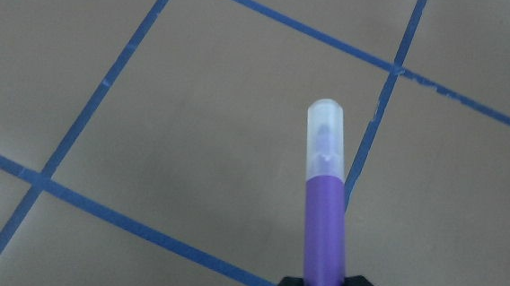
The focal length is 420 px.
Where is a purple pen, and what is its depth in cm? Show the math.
Position in the image: (324, 267)
Edge pixels: (305, 230), (343, 230)
Apparent size = 343 - 305 = 38 px
True size ~ 1.5 cm
Distance = focal length * true size / apparent size = 420 * 1.5 / 38 = 16.6 cm
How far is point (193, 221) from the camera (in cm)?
35.1
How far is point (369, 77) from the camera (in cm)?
41.6
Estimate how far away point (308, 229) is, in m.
0.17
